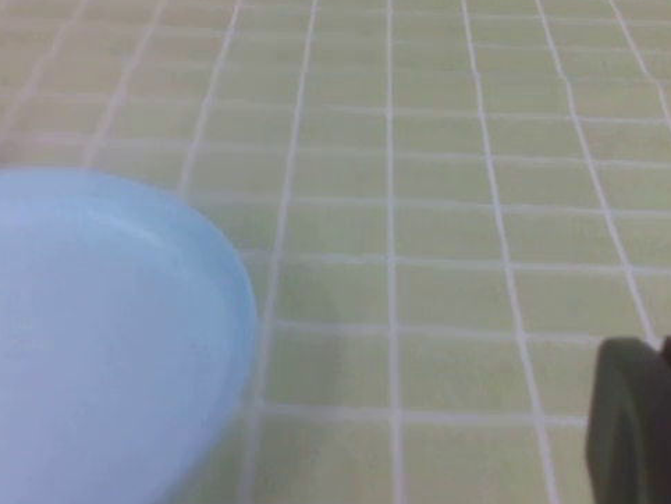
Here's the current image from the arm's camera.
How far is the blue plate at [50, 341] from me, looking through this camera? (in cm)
33.0 centimetres
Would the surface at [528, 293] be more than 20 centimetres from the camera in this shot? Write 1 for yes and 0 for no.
1
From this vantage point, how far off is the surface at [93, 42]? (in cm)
53.3 centimetres
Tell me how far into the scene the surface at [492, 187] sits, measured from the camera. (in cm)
41.9 centimetres
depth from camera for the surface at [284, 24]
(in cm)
56.0 centimetres
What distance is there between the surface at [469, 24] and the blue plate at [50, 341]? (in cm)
36.1 centimetres
